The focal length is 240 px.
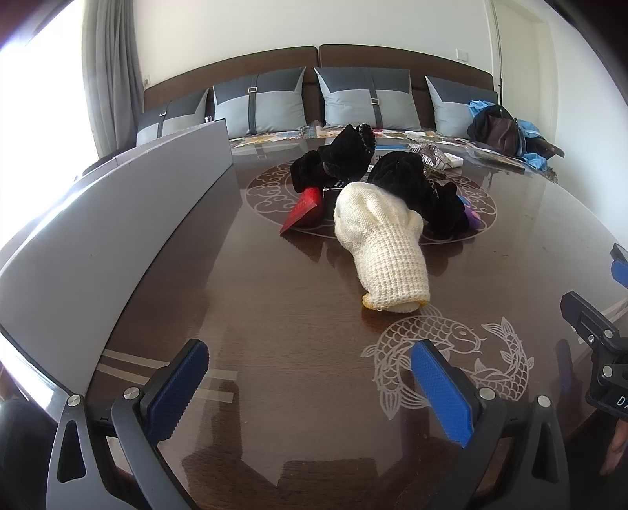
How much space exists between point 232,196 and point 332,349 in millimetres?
255

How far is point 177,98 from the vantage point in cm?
112.3

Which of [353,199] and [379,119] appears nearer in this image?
[353,199]

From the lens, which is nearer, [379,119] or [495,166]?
[495,166]

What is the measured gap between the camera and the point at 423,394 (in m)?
0.10

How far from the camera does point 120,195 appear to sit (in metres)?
0.16

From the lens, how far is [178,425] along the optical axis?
94 mm

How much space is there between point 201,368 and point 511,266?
0.807ft

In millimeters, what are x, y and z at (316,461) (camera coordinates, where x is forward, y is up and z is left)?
(82, -83, -4)

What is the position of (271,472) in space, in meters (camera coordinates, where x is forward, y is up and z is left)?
(0.078, -0.088, 0.016)

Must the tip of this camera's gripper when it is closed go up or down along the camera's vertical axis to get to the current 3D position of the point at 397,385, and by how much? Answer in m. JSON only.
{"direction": "down", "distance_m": 0.022}

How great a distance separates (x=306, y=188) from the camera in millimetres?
233

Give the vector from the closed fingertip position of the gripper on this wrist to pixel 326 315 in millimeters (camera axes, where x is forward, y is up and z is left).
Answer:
(15, 8, -12)

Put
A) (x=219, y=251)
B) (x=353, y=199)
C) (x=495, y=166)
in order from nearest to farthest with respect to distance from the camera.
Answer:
(x=353, y=199) < (x=219, y=251) < (x=495, y=166)

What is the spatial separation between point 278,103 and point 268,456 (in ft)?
4.58

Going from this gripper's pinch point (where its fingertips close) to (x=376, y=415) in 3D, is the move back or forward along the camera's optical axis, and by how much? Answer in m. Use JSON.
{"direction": "back", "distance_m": 0.035}

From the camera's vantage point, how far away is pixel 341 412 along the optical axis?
100mm

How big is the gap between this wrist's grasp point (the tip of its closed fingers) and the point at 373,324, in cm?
4.0

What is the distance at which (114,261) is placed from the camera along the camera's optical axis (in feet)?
0.50

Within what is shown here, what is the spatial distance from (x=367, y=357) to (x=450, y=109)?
1574 millimetres

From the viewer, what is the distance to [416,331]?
0.423 ft

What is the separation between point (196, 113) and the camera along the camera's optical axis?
1.14 metres

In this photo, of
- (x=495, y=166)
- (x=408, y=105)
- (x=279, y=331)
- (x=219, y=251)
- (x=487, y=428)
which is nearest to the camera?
(x=487, y=428)

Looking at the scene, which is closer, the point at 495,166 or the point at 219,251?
the point at 219,251

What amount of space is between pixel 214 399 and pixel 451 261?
0.636 ft

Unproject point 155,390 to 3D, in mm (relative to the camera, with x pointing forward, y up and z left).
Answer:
(65, -42, 54)

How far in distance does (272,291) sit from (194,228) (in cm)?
14.5
